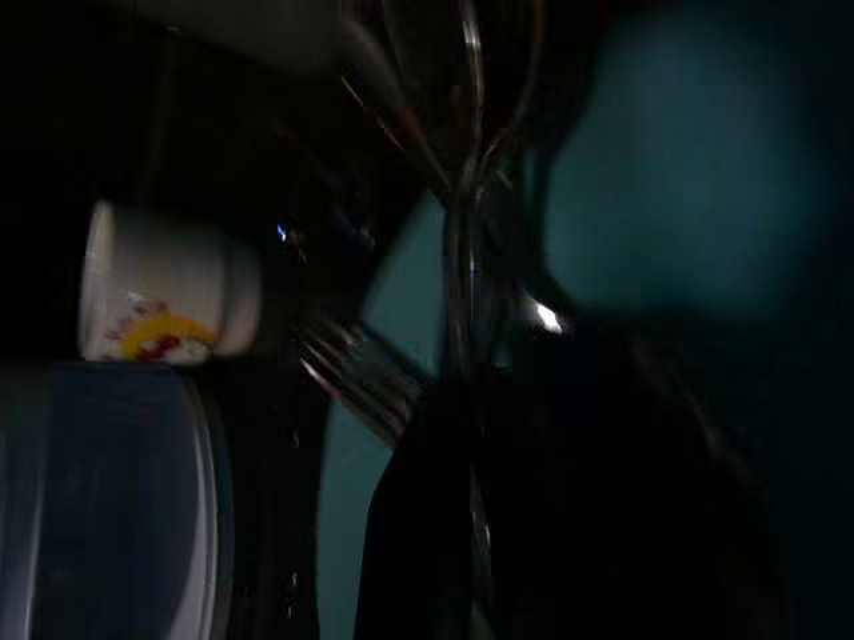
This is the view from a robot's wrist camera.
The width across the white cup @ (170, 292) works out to 10 centimetres.
